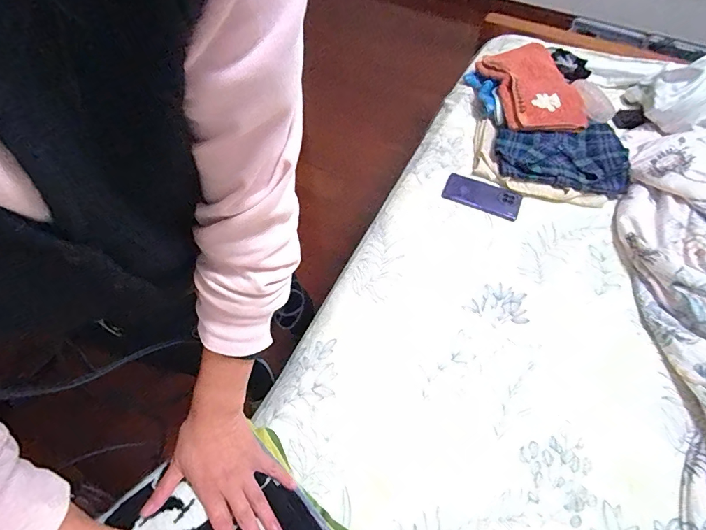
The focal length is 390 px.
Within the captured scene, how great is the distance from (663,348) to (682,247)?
0.707ft

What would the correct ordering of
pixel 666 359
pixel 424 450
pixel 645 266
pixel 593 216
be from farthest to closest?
pixel 593 216 > pixel 645 266 > pixel 666 359 > pixel 424 450

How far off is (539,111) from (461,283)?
0.495 m

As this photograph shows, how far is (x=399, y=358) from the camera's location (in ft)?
2.286

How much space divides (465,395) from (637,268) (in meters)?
0.475

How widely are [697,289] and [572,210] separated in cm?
27.5

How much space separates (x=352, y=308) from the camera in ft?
2.430

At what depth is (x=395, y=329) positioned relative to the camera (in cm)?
72.2

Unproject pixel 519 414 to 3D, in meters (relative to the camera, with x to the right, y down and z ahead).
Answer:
(0.280, 0.251, 0.653)

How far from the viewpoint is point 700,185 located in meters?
0.843

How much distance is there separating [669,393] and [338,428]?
1.953 ft

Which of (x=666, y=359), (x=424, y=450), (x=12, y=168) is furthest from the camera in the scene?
(x=666, y=359)

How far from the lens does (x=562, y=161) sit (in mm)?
919

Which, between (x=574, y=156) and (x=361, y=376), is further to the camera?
(x=574, y=156)

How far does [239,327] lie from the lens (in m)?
0.374

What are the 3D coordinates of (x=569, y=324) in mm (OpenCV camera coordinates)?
(418, 116, 751)

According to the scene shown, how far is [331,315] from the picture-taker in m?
0.741

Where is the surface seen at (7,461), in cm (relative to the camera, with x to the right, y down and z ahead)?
(-27.1, 15.4, 30.4)

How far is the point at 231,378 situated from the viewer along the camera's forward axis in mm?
409

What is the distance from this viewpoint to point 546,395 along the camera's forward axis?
677 millimetres

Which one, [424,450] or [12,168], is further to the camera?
[424,450]

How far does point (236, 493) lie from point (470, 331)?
47.5 centimetres
